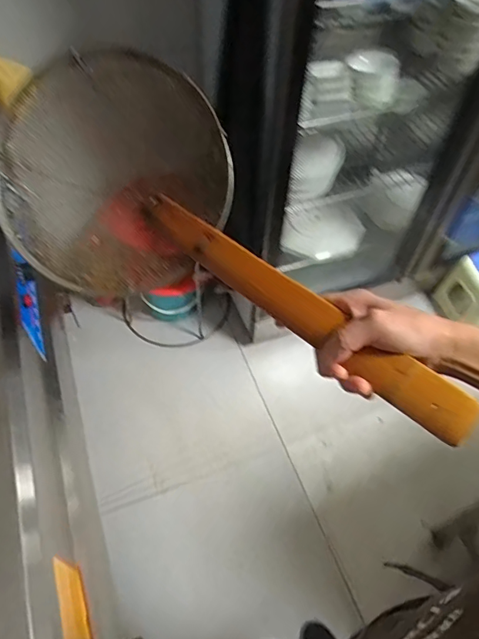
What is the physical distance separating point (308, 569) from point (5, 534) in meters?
0.95

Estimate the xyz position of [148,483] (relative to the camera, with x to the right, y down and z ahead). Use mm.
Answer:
(-246, 444, 1292)

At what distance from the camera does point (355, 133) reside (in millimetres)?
1424

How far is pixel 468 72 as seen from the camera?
1.19m

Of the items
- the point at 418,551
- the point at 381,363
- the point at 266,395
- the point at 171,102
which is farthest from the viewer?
the point at 266,395

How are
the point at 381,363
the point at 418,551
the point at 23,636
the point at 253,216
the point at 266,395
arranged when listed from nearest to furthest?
the point at 381,363 < the point at 23,636 < the point at 253,216 < the point at 418,551 < the point at 266,395

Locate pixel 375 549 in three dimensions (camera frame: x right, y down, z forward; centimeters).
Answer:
(35.5, 59.9, 122.0)

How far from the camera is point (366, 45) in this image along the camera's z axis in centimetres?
115.8

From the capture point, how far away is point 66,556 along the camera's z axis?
0.77m

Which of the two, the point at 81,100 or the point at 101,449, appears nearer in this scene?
the point at 81,100

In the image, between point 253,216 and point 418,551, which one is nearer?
point 253,216

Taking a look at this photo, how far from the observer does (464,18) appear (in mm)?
1019

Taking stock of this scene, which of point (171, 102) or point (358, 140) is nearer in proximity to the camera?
point (171, 102)

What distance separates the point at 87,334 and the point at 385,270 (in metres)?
0.95

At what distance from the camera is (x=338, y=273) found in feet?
4.86

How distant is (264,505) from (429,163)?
1208 millimetres

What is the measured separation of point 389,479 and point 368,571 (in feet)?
0.77

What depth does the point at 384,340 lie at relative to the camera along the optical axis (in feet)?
1.19

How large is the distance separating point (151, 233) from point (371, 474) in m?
1.04

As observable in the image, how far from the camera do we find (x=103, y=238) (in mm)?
539

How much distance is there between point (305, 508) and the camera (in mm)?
1282

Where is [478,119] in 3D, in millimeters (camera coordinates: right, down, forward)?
(707, -590, 1367)

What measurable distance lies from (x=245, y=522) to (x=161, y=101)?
3.597 feet
